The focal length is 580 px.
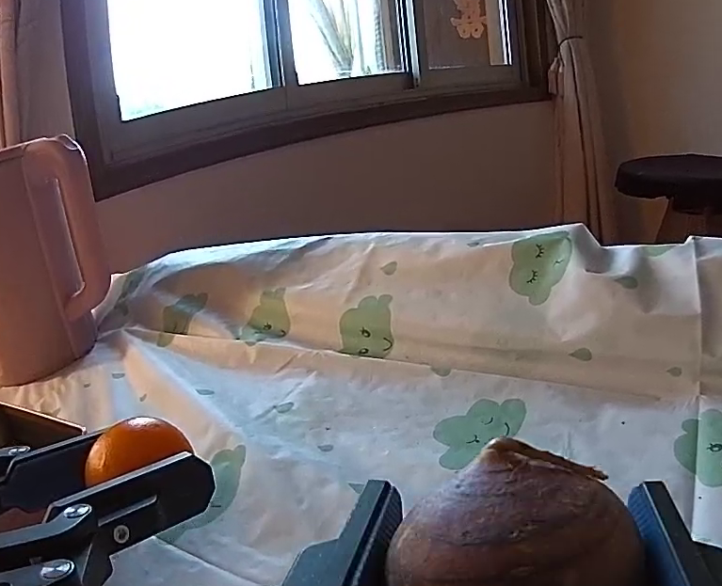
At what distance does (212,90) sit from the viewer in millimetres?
1445

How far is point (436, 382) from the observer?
1.123 feet

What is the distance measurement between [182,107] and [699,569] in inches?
57.54

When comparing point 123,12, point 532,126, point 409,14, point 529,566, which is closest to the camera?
point 529,566

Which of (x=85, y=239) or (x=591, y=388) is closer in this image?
(x=591, y=388)

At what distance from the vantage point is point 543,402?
0.989 ft

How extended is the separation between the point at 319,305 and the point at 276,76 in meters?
1.274

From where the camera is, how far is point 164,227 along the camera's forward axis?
1322 millimetres

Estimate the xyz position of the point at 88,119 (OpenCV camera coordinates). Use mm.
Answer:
(-630, -386, 1156)

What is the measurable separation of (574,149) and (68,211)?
2091mm

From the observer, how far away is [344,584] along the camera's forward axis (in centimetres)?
8.2

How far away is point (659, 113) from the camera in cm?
215.5

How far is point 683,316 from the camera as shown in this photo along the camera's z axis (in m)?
0.291

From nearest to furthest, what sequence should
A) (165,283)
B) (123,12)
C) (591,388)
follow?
(591,388) < (165,283) < (123,12)

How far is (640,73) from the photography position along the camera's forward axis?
216.0 cm

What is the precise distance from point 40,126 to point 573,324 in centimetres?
115.4

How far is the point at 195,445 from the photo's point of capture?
1.072ft

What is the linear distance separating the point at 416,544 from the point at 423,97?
1877mm

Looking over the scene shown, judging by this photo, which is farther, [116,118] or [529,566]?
[116,118]

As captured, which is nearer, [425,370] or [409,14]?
[425,370]

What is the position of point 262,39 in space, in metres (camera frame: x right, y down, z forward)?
(-0.309, -0.702, 1.505)

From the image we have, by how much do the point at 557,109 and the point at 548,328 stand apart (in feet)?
6.939

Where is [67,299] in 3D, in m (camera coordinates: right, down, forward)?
(-0.291, 0.000, 0.515)
